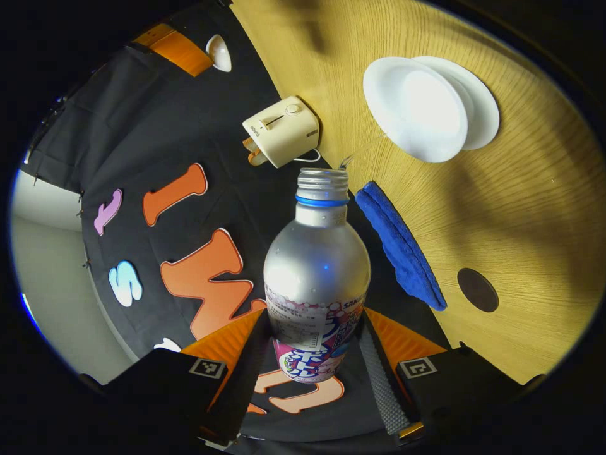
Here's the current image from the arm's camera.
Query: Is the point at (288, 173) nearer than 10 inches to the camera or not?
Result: no
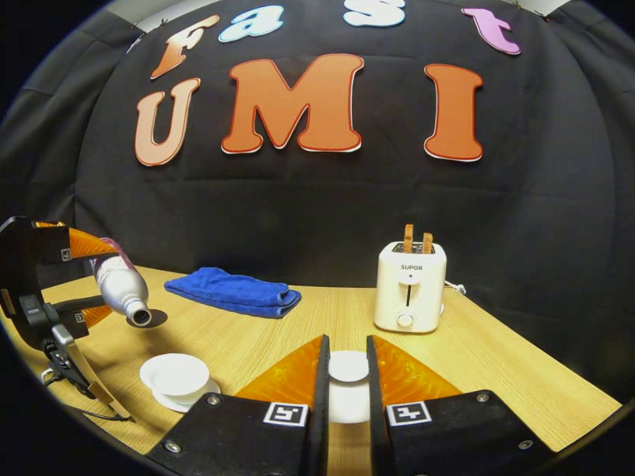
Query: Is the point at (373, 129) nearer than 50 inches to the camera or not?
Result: yes
